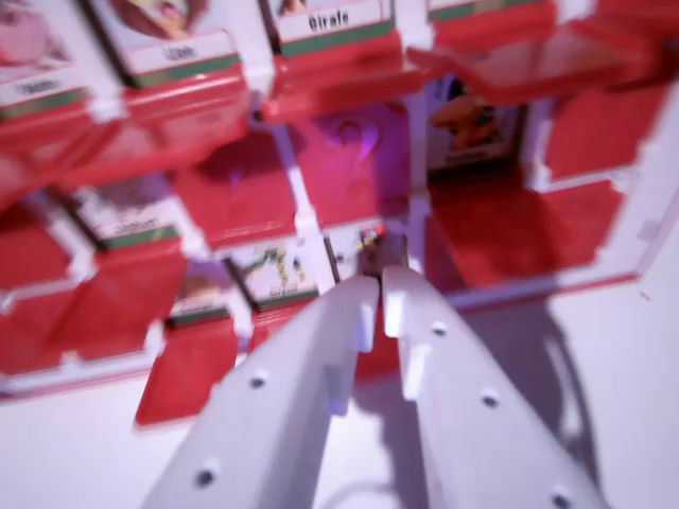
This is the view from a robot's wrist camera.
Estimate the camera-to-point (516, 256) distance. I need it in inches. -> 3.2
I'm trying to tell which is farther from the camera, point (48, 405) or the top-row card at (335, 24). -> point (48, 405)
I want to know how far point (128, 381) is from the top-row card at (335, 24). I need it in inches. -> 6.0
